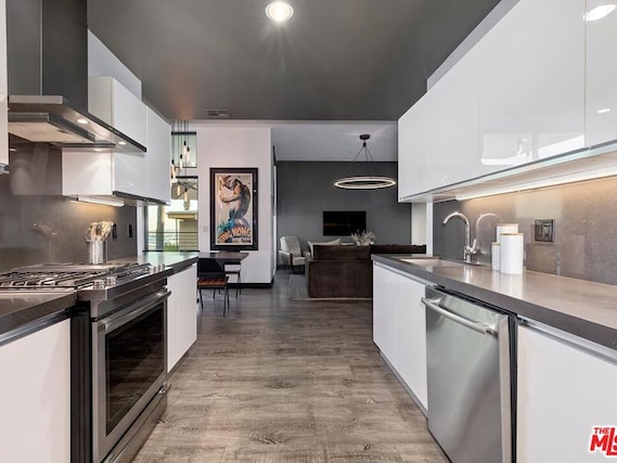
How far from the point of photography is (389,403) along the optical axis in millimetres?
2161

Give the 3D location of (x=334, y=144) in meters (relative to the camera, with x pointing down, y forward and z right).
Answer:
(-2.04, 7.86, 0.60)

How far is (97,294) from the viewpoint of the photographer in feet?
4.07

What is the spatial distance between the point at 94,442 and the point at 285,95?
3.48m

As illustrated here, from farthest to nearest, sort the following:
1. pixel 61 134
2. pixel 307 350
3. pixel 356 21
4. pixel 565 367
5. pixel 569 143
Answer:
pixel 307 350
pixel 356 21
pixel 61 134
pixel 569 143
pixel 565 367

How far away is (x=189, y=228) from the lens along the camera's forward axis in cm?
804

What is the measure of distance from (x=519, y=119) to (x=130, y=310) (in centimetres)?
189

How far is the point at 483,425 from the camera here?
127 centimetres

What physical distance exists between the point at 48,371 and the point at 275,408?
1366 millimetres

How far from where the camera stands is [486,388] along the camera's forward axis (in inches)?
49.4

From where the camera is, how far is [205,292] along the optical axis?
5732 millimetres

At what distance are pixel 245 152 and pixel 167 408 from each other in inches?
196

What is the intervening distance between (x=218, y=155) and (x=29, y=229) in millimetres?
4762

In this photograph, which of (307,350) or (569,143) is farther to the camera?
(307,350)

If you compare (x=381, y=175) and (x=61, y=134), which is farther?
(x=381, y=175)

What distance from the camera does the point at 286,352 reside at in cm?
299

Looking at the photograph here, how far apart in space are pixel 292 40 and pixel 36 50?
68.0 inches

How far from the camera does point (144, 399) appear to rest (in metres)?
1.71

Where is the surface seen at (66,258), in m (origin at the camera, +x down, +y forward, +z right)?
(0.17, 2.01, -1.51)

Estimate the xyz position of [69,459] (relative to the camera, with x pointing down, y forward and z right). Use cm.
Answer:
(85, 120, -89)

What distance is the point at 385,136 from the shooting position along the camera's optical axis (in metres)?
7.11

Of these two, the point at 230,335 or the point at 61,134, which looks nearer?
the point at 61,134

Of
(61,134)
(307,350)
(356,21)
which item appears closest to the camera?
(61,134)
